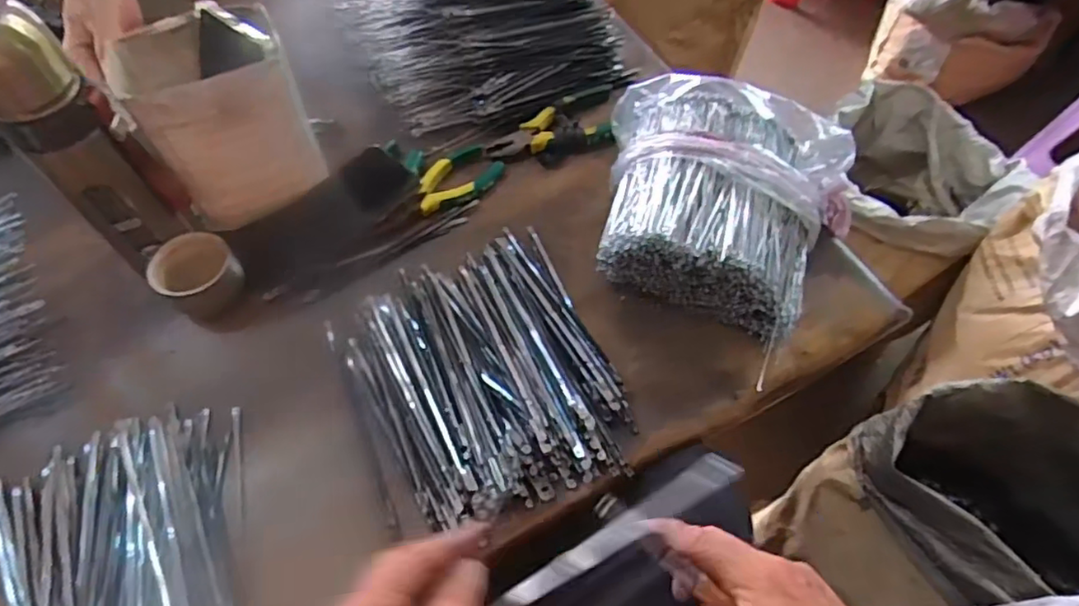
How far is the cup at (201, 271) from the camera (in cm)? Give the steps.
Edge pixels: (163, 244), (234, 302)
True size: about 7.7 cm
Apparent size = sqrt((234 - 163)^2 + (302 - 244)^2) = 92 px
Focal length: about 620 px
Distance = focal length * true size / apparent size = 620 * 7.7 / 92 = 51.9 cm
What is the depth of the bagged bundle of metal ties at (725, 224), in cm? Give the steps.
Edge pixels: (617, 100), (844, 183)
True size: about 21.4 cm
Apparent size = sqrt((844 - 617)^2 + (183 - 100)^2) = 242 px
Distance = focal length * true size / apparent size = 620 * 21.4 / 242 = 54.8 cm
